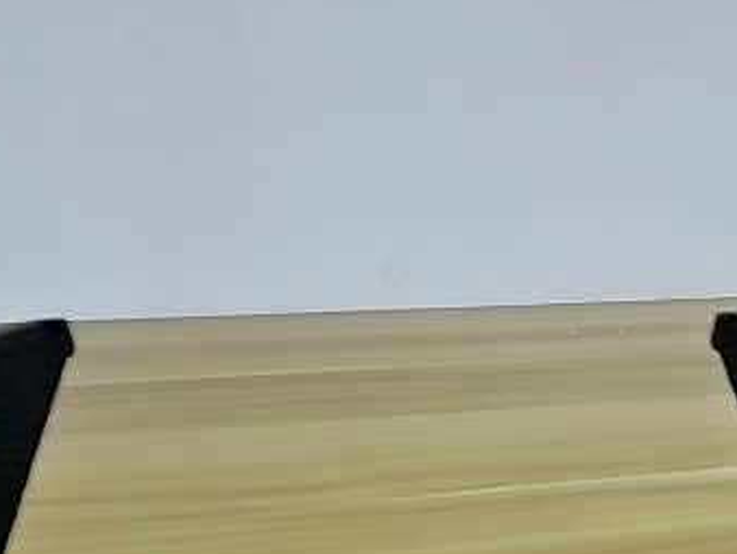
Prompt: Between the spot at column 493, row 539 and the spot at column 321, row 162, how far is it? Measure in mm. A rough figure will do. Digits only.
Response: 395

Prompt: In terms of distance to the camera, which is greater: the spot at column 493, row 539 or the spot at column 574, row 282?
Response: spot at column 574, row 282

Prompt: What's the z-distance of the spot at column 591, row 367 from the camera? Measure in mm. A rough figure will do. Digits only.
Response: 570

Prompt: Which is closer to the camera if you compare the spot at column 655, row 38 and the spot at column 280, row 476?
Response: spot at column 280, row 476

Prompt: How far off is the spot at column 729, row 206 from whoever took this picture? Measure in mm. A rough figure will do. Digits only.
Response: 717

Prompt: How far do you reckon the spot at column 280, row 476 is from the spot at column 591, row 367? Measure in mm. A rough figure will do. Digits only.
Response: 314

Prompt: What is the depth value of the spot at column 321, row 162? Measure in mm. A rough figure will do. Digits only.
Response: 622

